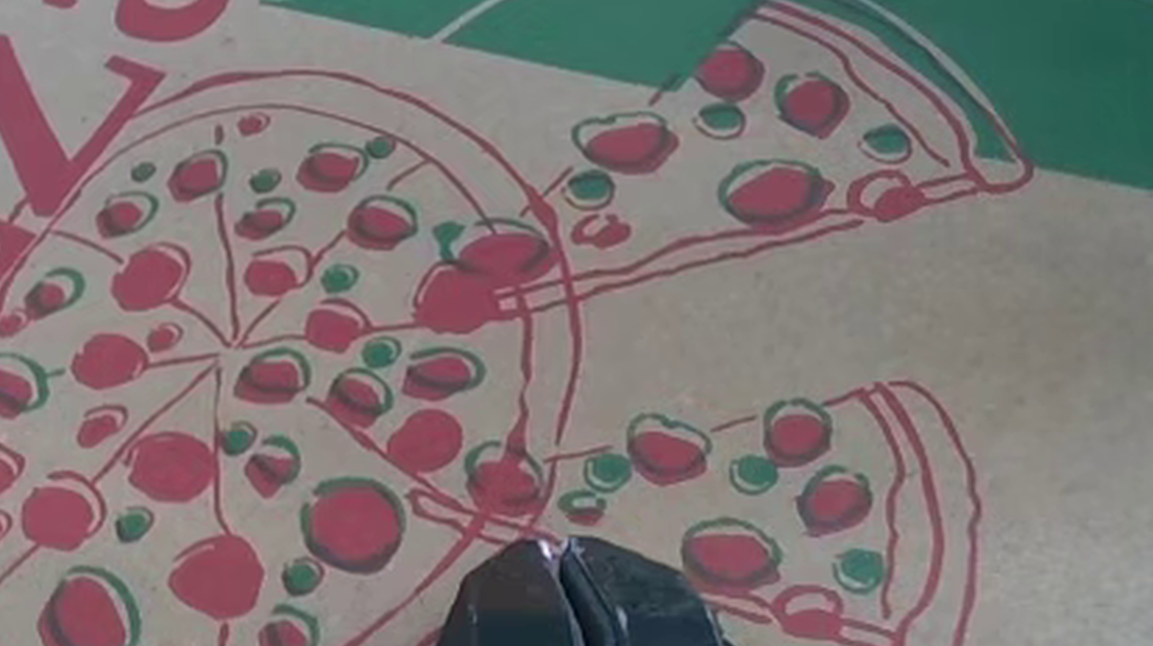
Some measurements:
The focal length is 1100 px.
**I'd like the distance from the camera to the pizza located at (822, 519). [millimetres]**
That's 106 millimetres.

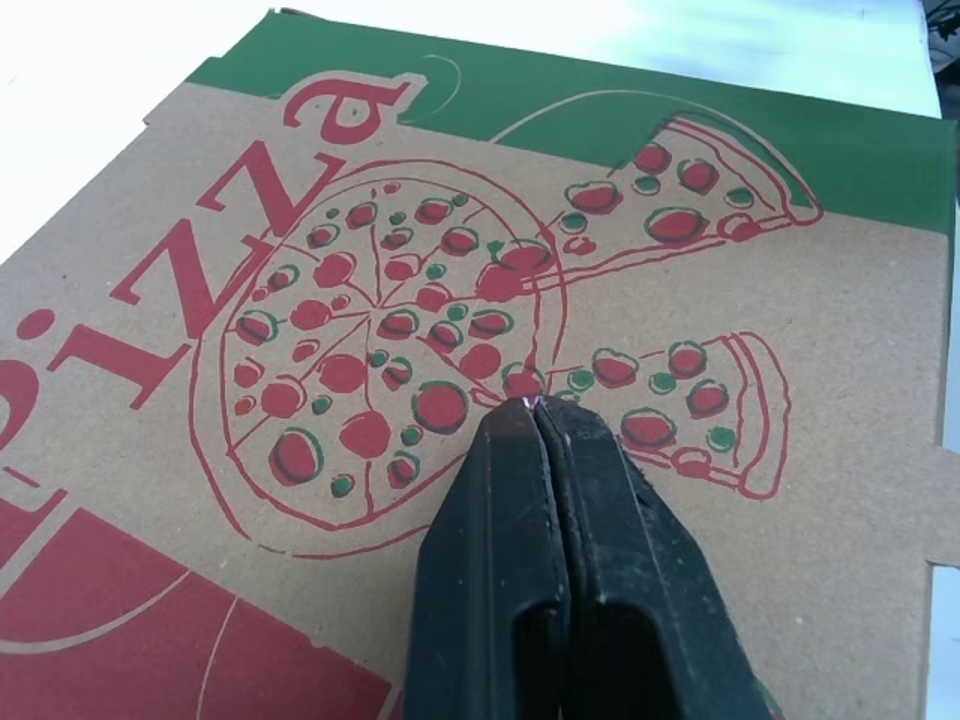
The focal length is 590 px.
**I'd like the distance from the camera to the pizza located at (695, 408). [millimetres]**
That's 102 millimetres.

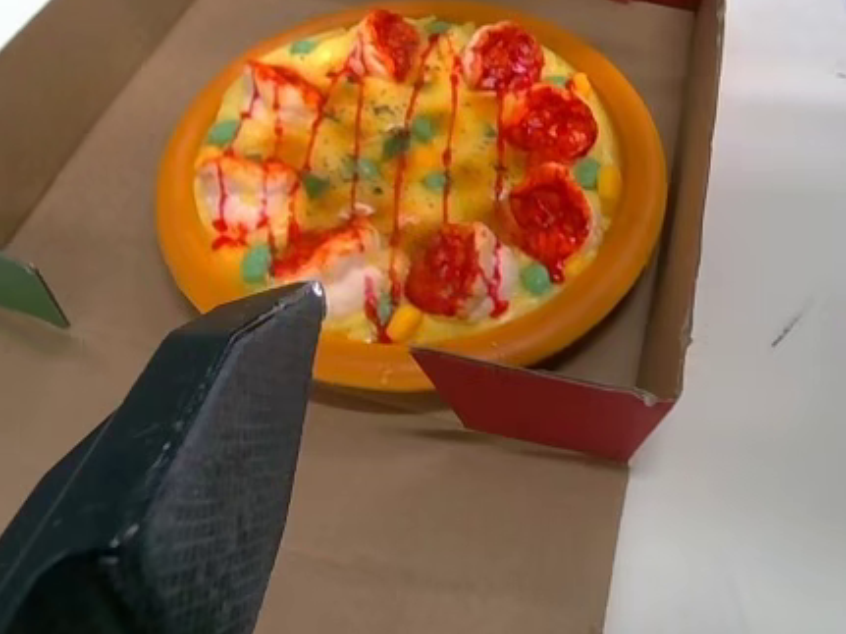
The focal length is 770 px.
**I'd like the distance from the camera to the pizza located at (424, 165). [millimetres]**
That's 260 millimetres.

